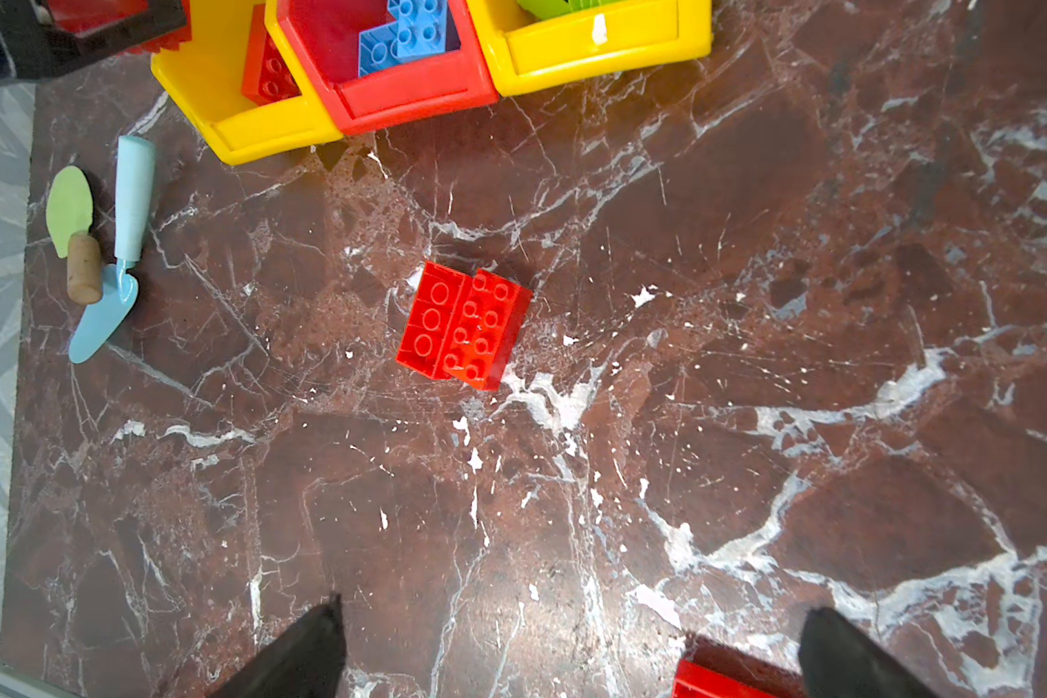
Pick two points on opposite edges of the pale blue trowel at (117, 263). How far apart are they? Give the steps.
True size ≈ 18.3 cm
Opposite edges: (96, 350), (147, 140)
Apparent size = √((147 − 96)² + (350 − 140)²) = 216 px
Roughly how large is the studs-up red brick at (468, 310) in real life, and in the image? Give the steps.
True size ≈ 6.4 cm
Opposite edges: (448, 377), (481, 270)
Apparent size = √((481 − 448)² + (377 − 270)²) = 112 px
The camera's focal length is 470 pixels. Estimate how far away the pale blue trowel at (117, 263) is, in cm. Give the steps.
Depth = focal length × true size ÷ apparent size = 470 × 18.3 ÷ 216 = 39.8 cm
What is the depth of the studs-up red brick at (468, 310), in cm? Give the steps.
Depth = focal length × true size ÷ apparent size = 470 × 6.4 ÷ 112 = 26.9 cm
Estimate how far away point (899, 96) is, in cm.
22.5
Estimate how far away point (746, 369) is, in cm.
24.3
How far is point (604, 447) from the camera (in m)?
0.269
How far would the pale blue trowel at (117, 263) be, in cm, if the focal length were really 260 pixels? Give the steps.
Depth = focal length × true size ÷ apparent size = 260 × 18.3 ÷ 216 = 22.0 cm
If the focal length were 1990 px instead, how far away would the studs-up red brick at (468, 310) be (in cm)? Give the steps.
Depth = focal length × true size ÷ apparent size = 1990 × 6.4 ÷ 112 = 113.7 cm
